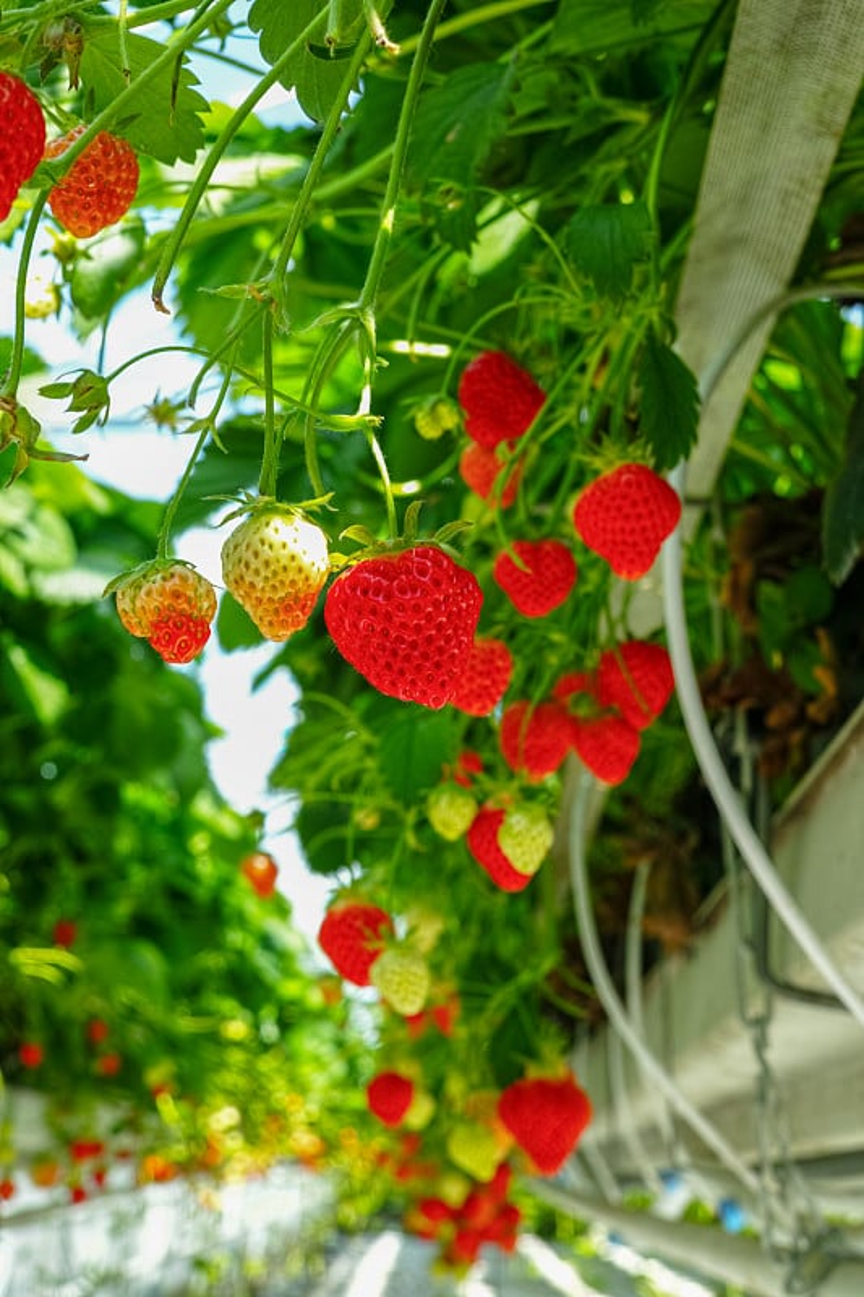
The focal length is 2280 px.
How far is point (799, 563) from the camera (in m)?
1.013
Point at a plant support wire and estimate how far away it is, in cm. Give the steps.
Location: (618, 1005)
Edge pixels: (579, 782), (754, 1194)
Size in the image = √((754 − 579)² + (1194 − 782)²) = 448 px
Actual size ≈ 23.7 cm
Depth = focal length × actual size ÷ size in the image = 2280 × 23.7 ÷ 448 = 120.6 cm
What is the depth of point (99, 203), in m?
0.548
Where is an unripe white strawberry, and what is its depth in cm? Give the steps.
Location: (276, 568)
Edge pixels: (273, 505), (279, 639)
Size in the image = √((279 − 273)² + (639 − 505)²) = 134 px
Actual size ≈ 3.1 cm
Depth = focal length × actual size ÷ size in the image = 2280 × 3.1 ÷ 134 = 52.7 cm
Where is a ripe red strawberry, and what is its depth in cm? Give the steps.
Location: (406, 621)
Edge pixels: (363, 560), (453, 693)
Size in the image = √((453 − 363)² + (693 − 560)²) = 161 px
Actual size ≈ 3.8 cm
Depth = focal length × actual size ÷ size in the image = 2280 × 3.8 ÷ 161 = 53.8 cm
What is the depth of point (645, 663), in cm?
87.3
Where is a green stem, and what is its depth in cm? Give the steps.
Location: (179, 495)
Edge pixels: (156, 555), (208, 420)
Size in the image = √((208 − 156)² + (555 − 420)²) = 145 px
Actual size ≈ 3.4 cm
Depth = focal length × actual size ÷ size in the image = 2280 × 3.4 ÷ 145 = 53.5 cm
